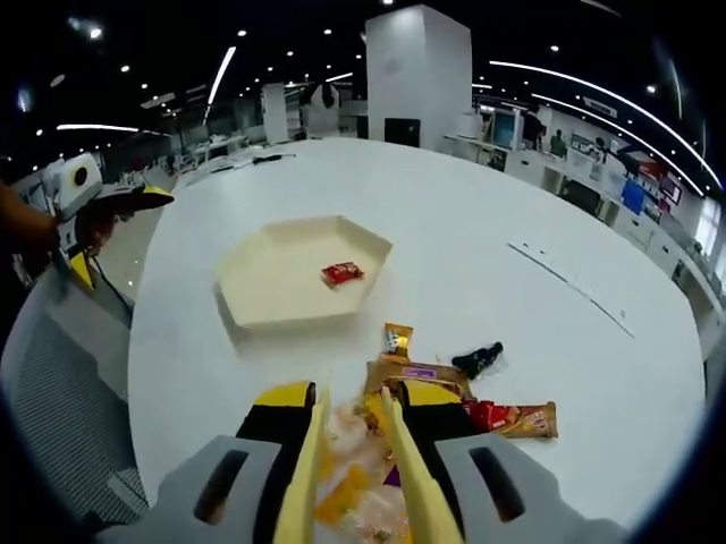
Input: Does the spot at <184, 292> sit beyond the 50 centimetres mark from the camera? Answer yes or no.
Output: no
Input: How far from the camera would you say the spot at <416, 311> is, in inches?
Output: ~9.8 inches
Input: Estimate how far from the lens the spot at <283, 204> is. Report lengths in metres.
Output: ~0.494 metres
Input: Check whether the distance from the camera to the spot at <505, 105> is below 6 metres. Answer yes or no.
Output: yes
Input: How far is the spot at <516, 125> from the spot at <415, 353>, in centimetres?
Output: ~229.9 centimetres
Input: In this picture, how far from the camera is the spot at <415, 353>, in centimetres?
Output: ~20.7 centimetres
